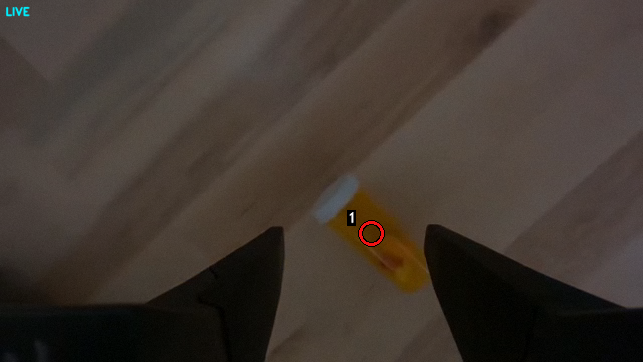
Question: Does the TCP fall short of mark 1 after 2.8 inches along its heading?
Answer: No.

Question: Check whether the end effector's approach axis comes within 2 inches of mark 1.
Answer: Yes.

